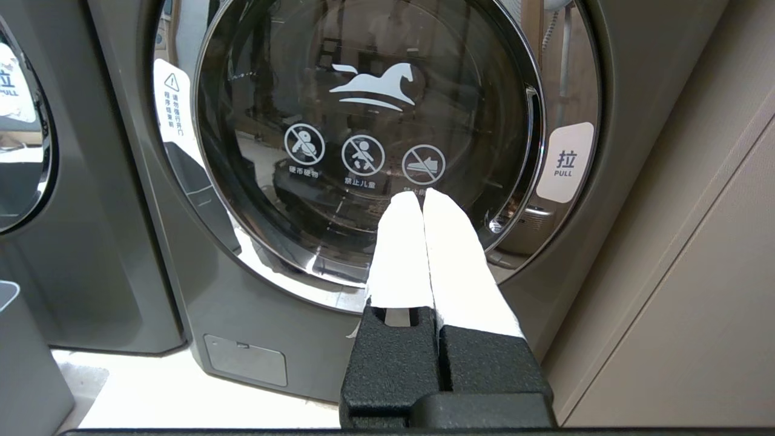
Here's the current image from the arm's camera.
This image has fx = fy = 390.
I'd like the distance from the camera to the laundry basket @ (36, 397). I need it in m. 0.635 meters or so.
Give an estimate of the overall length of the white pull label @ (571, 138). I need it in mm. Probably 94 millimeters.
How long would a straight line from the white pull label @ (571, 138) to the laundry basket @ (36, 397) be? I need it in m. It's about 0.895 meters.
